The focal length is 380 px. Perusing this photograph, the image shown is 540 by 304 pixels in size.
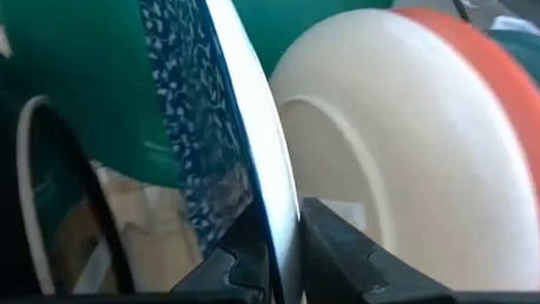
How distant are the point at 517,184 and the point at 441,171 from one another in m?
0.024

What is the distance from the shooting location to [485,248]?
134 millimetres

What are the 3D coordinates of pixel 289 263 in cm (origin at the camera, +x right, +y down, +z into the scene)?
(0.4, 2.4, 8.4)

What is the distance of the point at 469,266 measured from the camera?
0.135m

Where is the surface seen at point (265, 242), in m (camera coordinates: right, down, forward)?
(-0.001, 0.018, 0.077)

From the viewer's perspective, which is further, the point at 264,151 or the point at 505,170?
the point at 505,170

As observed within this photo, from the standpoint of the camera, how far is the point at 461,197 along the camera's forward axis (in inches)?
5.37

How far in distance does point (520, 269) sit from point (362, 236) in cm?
9.0

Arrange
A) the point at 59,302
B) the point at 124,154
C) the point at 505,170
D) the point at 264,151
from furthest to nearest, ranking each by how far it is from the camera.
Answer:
the point at 124,154 → the point at 505,170 → the point at 264,151 → the point at 59,302

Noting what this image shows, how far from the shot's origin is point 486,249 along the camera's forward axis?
5.27 inches

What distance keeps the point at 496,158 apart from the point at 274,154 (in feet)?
0.299

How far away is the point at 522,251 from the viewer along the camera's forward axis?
13.3 centimetres

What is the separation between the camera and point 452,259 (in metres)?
0.137

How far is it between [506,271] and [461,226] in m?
0.021

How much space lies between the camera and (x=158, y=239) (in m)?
0.282

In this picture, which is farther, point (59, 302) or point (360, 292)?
point (360, 292)

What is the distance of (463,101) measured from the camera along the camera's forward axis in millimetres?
142

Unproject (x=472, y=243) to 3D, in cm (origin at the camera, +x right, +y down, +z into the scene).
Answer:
(7.1, 3.2, 13.5)

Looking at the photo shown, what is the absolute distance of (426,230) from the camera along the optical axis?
14.1 centimetres

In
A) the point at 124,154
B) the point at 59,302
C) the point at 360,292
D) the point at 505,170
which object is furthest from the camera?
the point at 124,154

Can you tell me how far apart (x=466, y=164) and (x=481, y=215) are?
0.060 ft

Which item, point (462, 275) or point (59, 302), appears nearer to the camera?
point (59, 302)

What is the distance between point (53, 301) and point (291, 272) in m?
0.057
